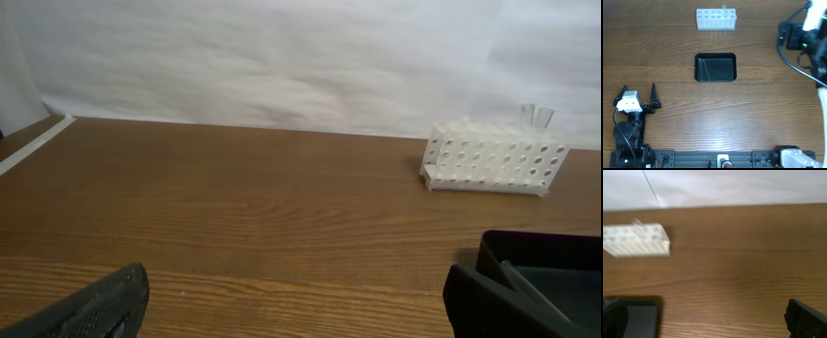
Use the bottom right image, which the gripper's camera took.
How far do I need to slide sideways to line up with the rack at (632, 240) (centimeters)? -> 20.0 centimeters left
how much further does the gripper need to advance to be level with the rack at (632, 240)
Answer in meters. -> approx. 0.327 meters
